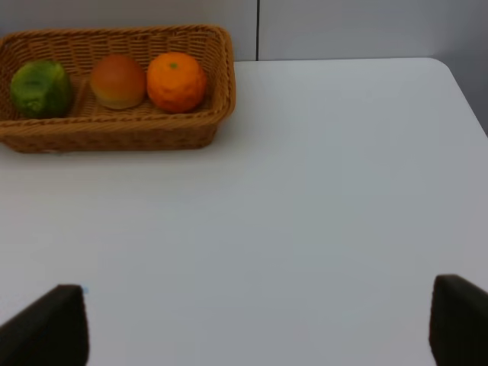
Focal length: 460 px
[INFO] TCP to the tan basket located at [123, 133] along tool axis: 39.8 cm.
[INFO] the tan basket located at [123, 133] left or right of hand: Left.
